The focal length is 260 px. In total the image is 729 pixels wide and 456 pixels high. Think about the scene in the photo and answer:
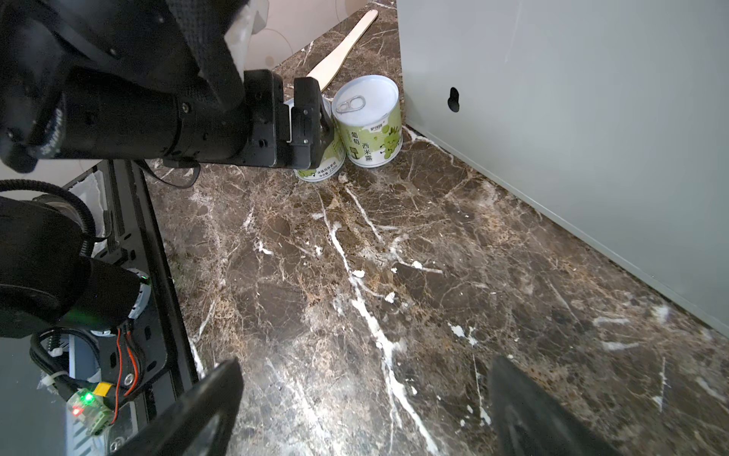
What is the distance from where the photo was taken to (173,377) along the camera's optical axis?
25.2 centimetres

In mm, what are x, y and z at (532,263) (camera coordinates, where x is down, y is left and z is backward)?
(32, -149, -226)

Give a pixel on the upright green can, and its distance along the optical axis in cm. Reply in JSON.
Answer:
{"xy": [370, 126], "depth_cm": 26.5}

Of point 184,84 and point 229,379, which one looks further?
point 184,84

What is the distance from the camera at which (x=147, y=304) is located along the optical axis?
0.28 meters

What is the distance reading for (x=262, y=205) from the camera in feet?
1.08

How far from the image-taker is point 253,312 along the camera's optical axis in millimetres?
264

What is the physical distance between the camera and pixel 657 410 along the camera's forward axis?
0.556 feet

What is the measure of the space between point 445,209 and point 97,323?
36.7 cm

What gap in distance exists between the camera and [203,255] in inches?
12.30

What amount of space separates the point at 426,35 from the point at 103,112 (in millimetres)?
226

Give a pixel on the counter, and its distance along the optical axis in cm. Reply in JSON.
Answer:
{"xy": [532, 277], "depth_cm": 22.1}

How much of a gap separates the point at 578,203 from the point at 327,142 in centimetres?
22.7

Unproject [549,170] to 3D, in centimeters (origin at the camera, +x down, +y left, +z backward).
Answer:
(-4.1, -15.0, -20.7)

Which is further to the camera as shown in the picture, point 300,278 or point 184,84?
point 300,278

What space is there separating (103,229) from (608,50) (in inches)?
22.13

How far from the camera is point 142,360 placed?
25.6 cm

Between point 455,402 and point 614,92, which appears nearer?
point 614,92

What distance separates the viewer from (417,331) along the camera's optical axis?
22.2 centimetres
